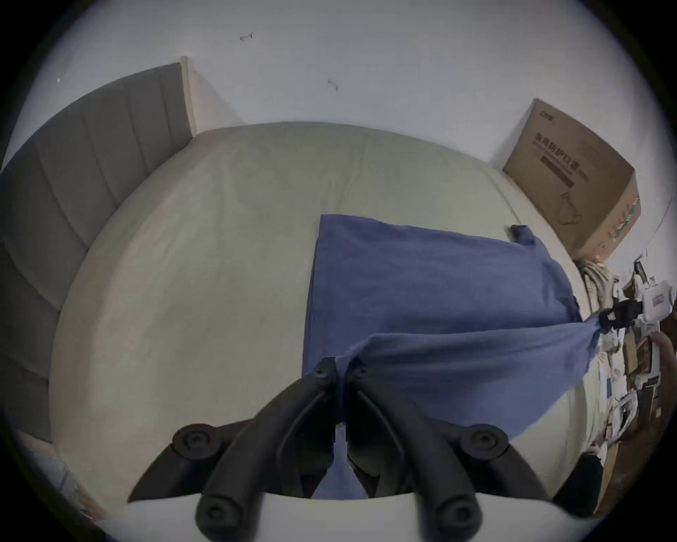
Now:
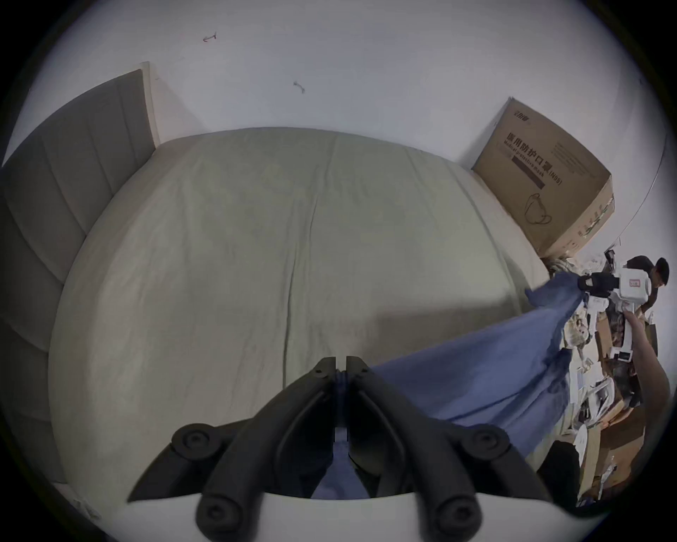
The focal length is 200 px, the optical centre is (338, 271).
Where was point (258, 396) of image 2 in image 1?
[278, 373]
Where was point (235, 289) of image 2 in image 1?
[264, 259]
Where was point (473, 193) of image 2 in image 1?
[506, 192]
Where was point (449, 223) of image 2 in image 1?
[484, 215]
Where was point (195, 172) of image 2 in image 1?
[230, 159]
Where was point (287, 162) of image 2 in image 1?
[322, 152]
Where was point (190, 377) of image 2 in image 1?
[202, 347]
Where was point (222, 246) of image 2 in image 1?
[255, 219]
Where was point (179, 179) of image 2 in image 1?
[213, 164]
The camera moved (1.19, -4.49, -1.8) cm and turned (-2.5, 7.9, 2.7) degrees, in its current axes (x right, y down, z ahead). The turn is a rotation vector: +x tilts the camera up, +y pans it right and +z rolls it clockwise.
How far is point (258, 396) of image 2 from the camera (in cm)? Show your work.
In image 1: (278, 373)
Lens distortion: too large to triangulate
Depth by eye: about 18.5 cm
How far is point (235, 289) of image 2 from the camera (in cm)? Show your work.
In image 1: (264, 259)
Lens distortion: too large to triangulate
Depth by eye: about 24.7 cm
